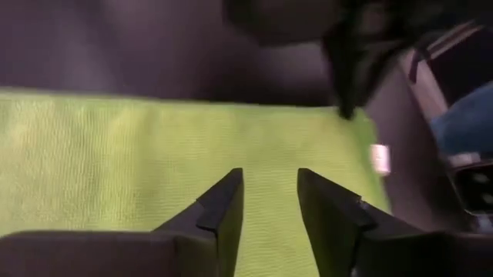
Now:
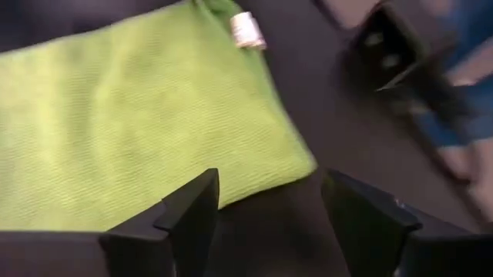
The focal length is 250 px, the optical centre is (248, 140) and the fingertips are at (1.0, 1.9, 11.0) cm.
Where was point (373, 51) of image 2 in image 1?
[477, 185]
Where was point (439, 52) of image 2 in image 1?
out of view
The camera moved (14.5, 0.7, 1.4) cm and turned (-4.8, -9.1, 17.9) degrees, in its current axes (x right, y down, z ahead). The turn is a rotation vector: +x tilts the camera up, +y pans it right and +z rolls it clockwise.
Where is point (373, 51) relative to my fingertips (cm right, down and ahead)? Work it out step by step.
Same point in image 1: (477, 185)
Lens distortion: small
Without the rotation = (477, 185) rotated by (4.8, 9.1, -17.9) degrees = (563, 78)
Disparity in x = 563 - 373 = 190 px
Pixels from centre = 563 - 248 = 315 px
Depth = (focal length · move right - pixels from centre · move ahead) / disparity = (250 · 14.5 - 315 · 1.4) / 190 = (3625 - 441) / 190 = 3184 / 190 = 16.8 cm
Right of the camera ≈ 8.6 cm
Down from the camera ≈ -6.0 cm
From the fingertips = (right, down, depth) - fingertips = (8.6, -6.0, 16.8) - (1.0, 1.9, 11.0) = (7.6, -7.9, 5.8) cm
Between the fingers? no
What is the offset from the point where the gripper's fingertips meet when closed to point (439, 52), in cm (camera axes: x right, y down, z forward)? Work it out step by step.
Same point in image 1: out of view, so can't triangulate
Depth by eye ≈ 13.7 cm
Right of the camera ≈ 10.6 cm
Down from the camera ≈ -4.9 cm
From the fingertips = (right, down, depth) - fingertips = (10.6, -4.9, 13.7) - (1.0, 1.9, 11.0) = (9.6, -6.8, 2.7) cm
Between the fingers? no
